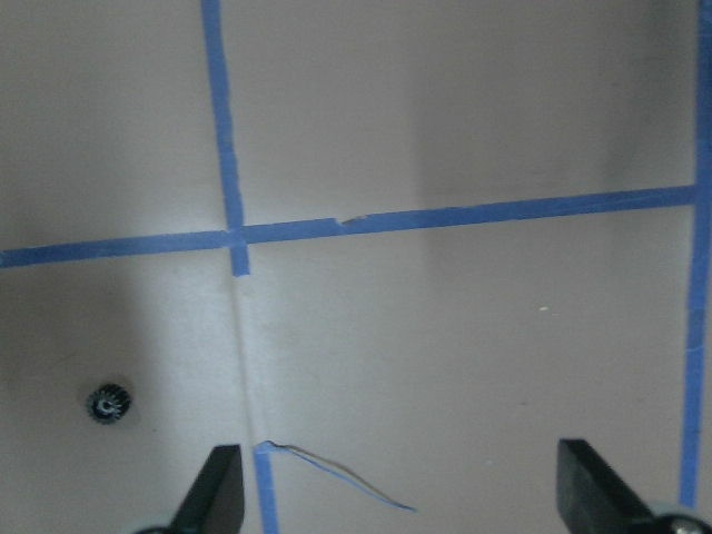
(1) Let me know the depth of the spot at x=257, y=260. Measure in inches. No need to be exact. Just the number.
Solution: 12
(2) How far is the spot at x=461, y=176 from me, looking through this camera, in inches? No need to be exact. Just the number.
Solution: 12
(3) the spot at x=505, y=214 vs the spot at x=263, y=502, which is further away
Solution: spot at x=263, y=502
